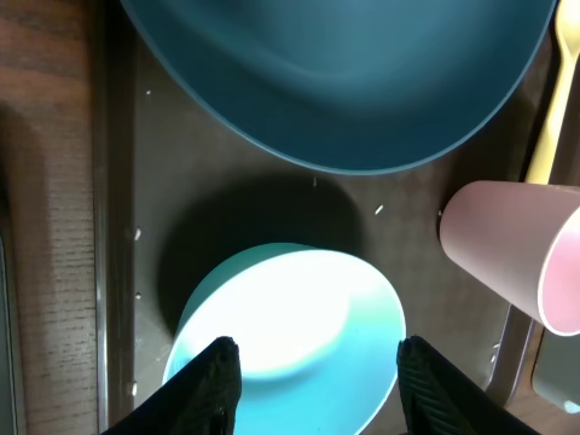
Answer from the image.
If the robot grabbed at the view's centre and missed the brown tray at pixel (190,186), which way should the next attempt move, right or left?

left

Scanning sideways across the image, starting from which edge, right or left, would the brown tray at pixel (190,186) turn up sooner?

left

